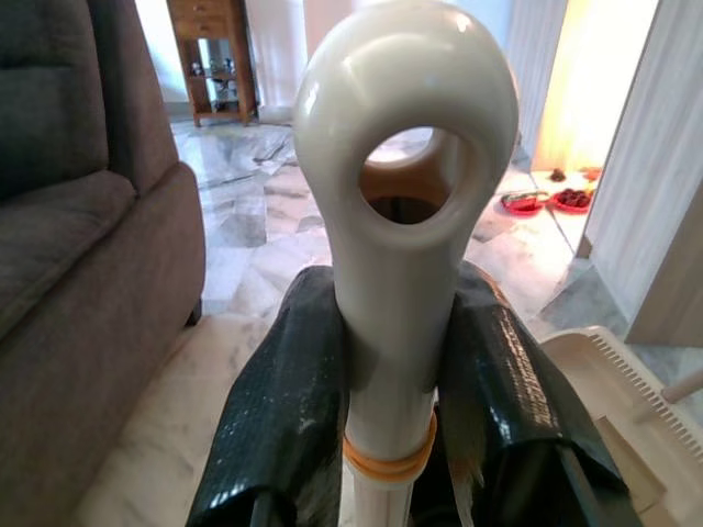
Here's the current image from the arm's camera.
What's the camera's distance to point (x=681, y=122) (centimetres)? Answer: 92.4 centimetres
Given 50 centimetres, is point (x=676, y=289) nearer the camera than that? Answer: no
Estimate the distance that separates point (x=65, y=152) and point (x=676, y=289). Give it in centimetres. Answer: 129.9 centimetres
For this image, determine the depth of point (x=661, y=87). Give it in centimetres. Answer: 99.9 centimetres
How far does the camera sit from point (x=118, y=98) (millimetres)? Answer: 834 millimetres
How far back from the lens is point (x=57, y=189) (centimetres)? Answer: 79.9 centimetres
